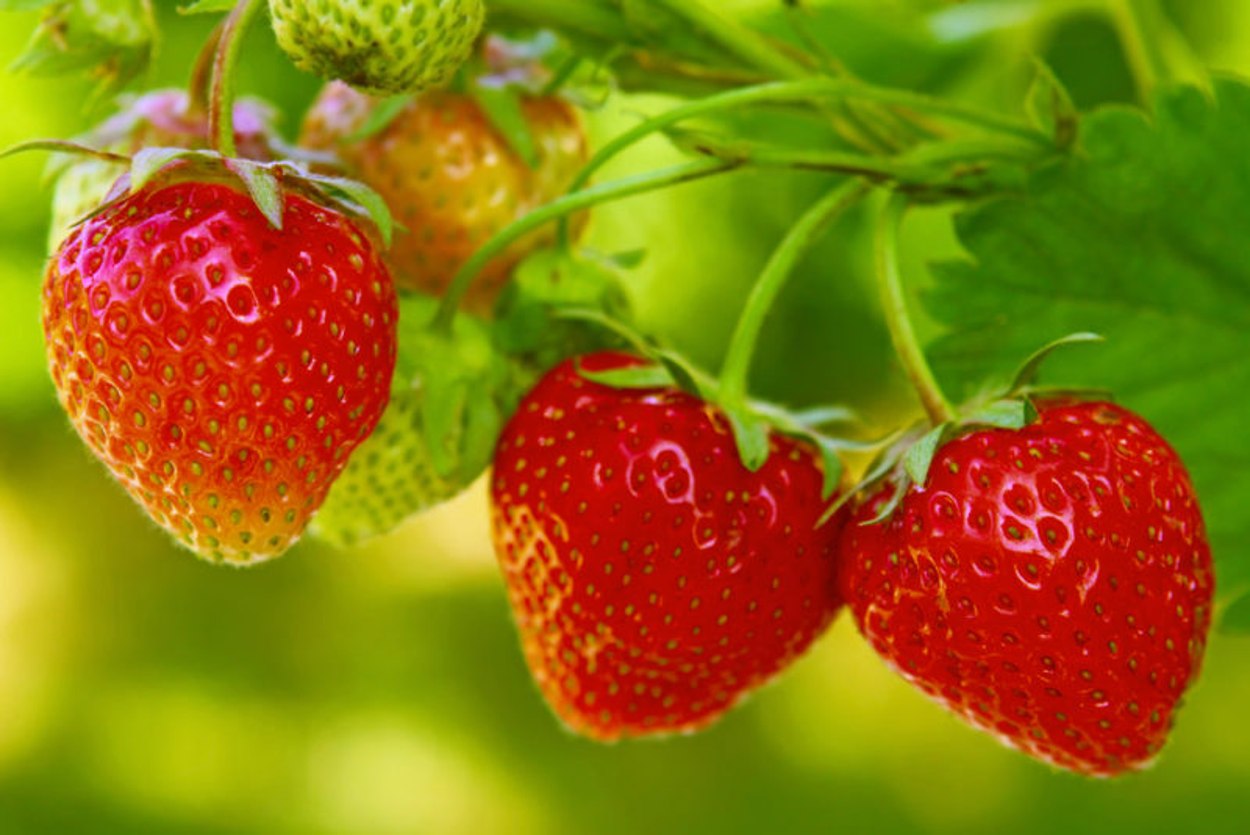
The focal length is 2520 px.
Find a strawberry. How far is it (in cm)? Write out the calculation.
Location: (222, 354)
Edges: (160, 179), (285, 548)
Apparent size = sqrt((285 - 160)^2 + (548 - 179)^2) = 390 px
Physical size ≈ 3.6 cm
Depth = focal length * physical size / apparent size = 2520 * 3.6 / 390 = 23.3 cm
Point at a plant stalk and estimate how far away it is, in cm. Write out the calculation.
Location: (902, 315)
Edges: (891, 196), (933, 424)
Apparent size = sqrt((933 - 891)^2 + (424 - 196)^2) = 232 px
Physical size ≈ 2.3 cm
Depth = focal length * physical size / apparent size = 2520 * 2.3 / 232 = 25.0 cm
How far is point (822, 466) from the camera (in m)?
0.259
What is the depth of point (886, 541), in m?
0.244
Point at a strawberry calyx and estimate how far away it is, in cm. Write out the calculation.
Location: (964, 421)
Edges: (827, 515), (1099, 340)
Apparent size = sqrt((1099 - 827)^2 + (515 - 340)^2) = 323 px
Physical size ≈ 3.1 cm
Depth = focal length * physical size / apparent size = 2520 * 3.1 / 323 = 24.2 cm
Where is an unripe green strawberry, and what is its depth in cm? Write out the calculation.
Location: (422, 429)
Edges: (350, 544), (485, 329)
Apparent size = sqrt((485 - 350)^2 + (544 - 329)^2) = 254 px
Physical size ≈ 2.6 cm
Depth = focal length * physical size / apparent size = 2520 * 2.6 / 254 = 25.8 cm
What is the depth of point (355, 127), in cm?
26.8
